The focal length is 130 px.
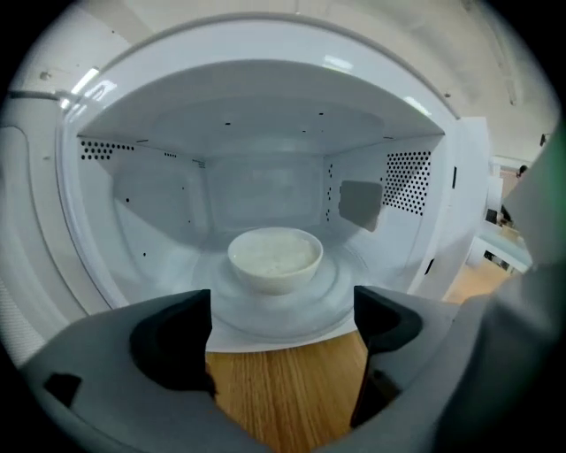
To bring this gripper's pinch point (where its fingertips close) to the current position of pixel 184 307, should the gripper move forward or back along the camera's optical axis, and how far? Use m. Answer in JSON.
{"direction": "back", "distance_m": 0.048}

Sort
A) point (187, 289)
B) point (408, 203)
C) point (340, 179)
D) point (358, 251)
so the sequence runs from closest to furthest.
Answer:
point (408, 203), point (187, 289), point (358, 251), point (340, 179)

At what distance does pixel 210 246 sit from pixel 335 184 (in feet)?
0.94

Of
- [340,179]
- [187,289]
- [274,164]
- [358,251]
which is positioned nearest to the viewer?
[187,289]

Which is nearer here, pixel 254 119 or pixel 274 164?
pixel 254 119

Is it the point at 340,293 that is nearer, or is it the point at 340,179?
the point at 340,293

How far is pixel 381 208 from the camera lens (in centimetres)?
15.5

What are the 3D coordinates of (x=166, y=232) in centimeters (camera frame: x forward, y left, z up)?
(16.1, 17.7, -0.8)

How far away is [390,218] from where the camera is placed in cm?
14.1

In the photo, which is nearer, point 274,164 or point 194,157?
point 194,157

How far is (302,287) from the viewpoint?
154 millimetres

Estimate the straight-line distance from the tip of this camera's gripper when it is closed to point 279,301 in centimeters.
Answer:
4.0

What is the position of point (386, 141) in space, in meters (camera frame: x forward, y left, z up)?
(0.126, -0.127, 0.108)

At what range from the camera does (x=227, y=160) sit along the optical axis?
0.26 meters

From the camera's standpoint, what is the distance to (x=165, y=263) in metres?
0.14

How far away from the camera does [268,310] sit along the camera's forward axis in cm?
12.2

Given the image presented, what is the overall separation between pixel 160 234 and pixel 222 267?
0.10m

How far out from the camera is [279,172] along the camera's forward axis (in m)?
0.28

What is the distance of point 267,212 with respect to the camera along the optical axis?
314mm

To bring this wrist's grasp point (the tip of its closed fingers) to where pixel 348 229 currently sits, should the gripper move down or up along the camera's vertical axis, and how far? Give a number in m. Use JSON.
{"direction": "up", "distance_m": 0.049}

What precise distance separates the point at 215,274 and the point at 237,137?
19.9 centimetres

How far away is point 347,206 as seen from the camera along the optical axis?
233 millimetres

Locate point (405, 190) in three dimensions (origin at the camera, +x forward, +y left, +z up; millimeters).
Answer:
(116, -134, 41)

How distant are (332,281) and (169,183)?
27.8 cm

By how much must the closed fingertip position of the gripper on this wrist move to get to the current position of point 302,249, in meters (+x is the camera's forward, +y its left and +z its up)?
(0.051, -0.013, 0.027)

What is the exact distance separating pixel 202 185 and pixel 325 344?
0.35 meters

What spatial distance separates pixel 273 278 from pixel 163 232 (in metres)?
0.17
